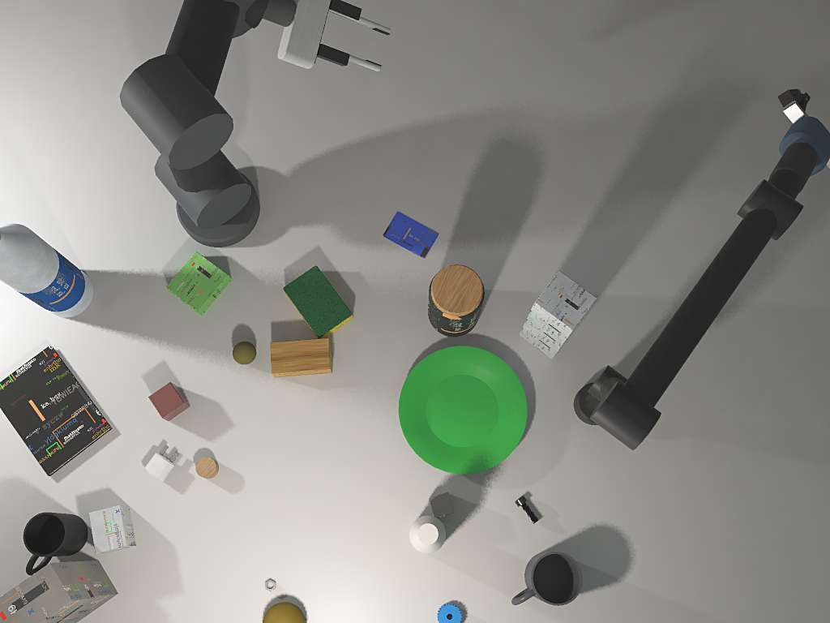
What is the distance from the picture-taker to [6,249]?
4.271ft

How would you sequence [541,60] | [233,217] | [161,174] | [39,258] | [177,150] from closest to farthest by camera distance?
[177,150] < [39,258] < [161,174] < [233,217] < [541,60]

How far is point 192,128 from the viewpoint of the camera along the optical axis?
3.981ft

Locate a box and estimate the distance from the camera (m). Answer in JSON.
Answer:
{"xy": [198, 283], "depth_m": 1.546}

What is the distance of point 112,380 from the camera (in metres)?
1.534

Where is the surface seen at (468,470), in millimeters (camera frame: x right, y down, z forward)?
(87, 260, 1473)

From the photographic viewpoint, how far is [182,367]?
5.050ft

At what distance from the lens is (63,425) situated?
1.503 metres

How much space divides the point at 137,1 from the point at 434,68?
582 millimetres

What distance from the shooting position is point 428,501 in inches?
58.35

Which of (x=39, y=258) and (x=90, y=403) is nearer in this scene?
(x=39, y=258)

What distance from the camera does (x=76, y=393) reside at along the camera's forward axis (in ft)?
4.977

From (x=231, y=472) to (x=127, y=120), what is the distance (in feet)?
2.217

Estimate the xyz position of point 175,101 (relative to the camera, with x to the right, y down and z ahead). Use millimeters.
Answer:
(-323, -283, 1215)

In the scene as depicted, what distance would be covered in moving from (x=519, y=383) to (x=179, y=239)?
2.128ft

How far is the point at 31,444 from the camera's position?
1.495 meters

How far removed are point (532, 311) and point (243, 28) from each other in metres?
0.640

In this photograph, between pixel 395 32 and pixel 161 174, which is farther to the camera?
pixel 395 32
